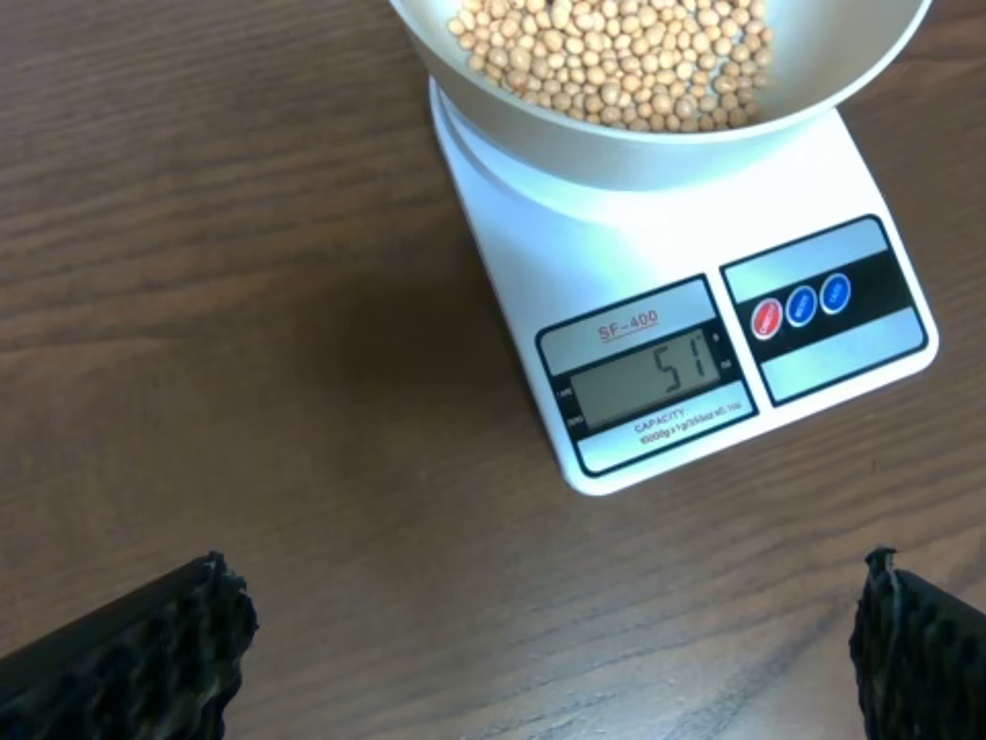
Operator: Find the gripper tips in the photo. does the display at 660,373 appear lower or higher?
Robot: higher
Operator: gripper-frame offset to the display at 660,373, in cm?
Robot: 3.7 cm to the right, 3.4 cm down, 14.4 cm forward
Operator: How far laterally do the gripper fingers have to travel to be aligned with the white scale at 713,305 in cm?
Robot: 5.7 cm to the right
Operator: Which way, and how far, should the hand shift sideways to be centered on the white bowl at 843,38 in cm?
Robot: 9.2 cm to the right
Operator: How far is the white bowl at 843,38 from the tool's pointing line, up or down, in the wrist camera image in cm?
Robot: 7.5 cm up
